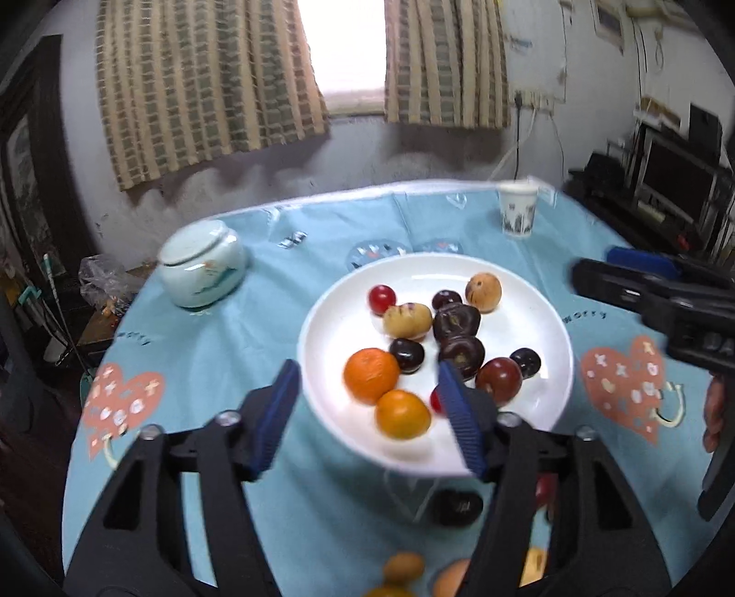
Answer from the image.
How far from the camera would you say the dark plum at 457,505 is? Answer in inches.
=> 5.5 in.
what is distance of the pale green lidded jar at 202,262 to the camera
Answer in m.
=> 0.311 m.
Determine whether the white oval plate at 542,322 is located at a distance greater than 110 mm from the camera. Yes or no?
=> Yes.
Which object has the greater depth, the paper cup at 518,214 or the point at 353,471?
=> The paper cup at 518,214.
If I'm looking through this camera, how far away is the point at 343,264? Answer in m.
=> 0.389 m.
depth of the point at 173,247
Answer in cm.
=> 31.4 cm.
